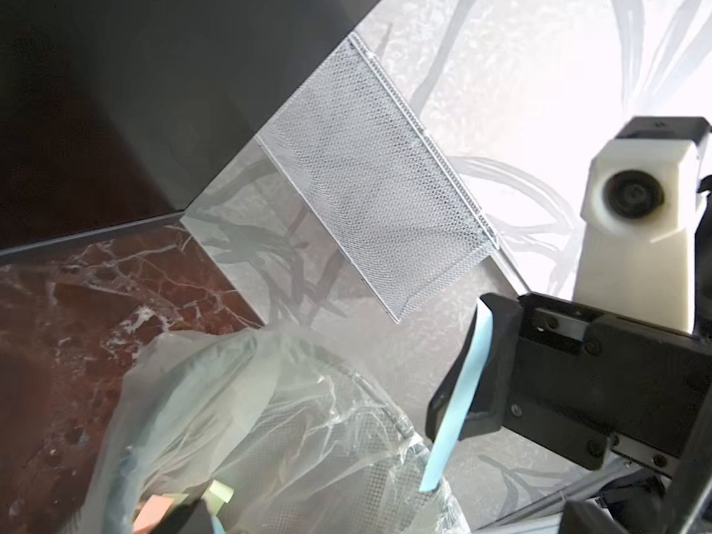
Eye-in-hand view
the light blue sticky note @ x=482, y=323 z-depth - 18.7 cm.
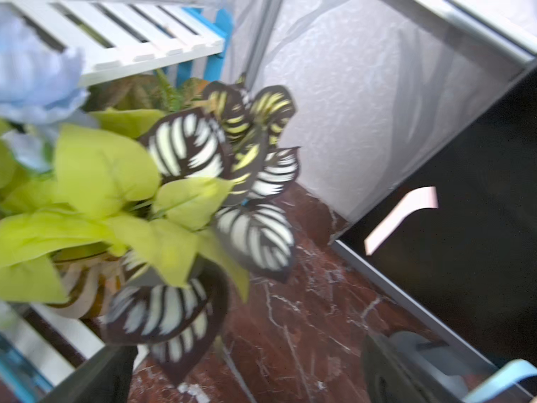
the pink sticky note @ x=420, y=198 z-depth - 20.6 cm.
